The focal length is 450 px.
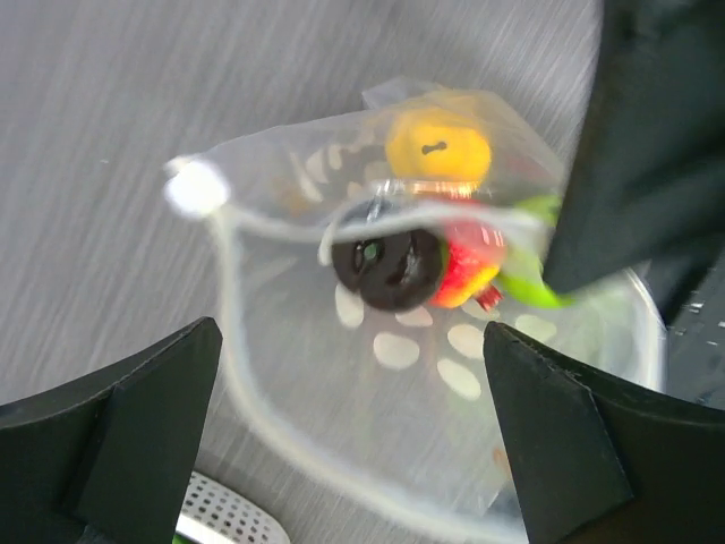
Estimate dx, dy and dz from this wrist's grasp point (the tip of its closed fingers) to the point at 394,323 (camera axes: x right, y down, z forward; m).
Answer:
(0.030, 0.024, 0.231)

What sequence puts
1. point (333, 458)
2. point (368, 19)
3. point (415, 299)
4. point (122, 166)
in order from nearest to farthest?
1. point (415, 299)
2. point (368, 19)
3. point (122, 166)
4. point (333, 458)

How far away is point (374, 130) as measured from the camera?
0.358 meters

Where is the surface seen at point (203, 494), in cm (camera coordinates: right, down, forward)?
(-13.4, 18.5, 37.0)

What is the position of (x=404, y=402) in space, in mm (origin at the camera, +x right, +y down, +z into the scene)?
(36, 113, 390)

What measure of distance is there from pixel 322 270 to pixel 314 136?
0.109 meters

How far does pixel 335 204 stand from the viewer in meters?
0.368

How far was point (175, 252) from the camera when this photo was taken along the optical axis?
37.9 cm

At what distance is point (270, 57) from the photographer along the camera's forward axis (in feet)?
1.157

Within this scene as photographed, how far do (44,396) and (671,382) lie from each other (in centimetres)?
44.2

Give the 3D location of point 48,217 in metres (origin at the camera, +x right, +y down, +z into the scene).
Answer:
(-0.272, -0.049, 0.379)

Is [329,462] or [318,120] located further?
[329,462]

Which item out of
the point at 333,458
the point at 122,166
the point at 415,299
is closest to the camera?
the point at 415,299

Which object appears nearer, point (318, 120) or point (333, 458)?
point (318, 120)

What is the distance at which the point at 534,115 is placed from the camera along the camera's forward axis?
35.1 cm

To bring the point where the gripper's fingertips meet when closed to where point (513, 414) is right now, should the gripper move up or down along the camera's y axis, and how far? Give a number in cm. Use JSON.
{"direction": "down", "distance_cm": 2.0}

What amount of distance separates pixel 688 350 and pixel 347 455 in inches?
12.09

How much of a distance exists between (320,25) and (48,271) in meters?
0.313

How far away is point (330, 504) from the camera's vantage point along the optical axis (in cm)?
40.8

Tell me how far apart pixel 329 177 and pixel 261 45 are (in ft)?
0.381

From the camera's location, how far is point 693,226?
125 mm

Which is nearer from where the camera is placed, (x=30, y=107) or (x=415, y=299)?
(x=415, y=299)

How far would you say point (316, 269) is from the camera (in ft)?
1.233

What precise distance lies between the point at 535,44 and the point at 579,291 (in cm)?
27.5

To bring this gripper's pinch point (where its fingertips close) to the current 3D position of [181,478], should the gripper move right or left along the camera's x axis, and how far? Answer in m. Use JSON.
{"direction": "left", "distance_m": 0.045}

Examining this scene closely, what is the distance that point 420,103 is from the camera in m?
0.353

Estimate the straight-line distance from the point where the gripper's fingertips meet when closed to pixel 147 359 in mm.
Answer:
65
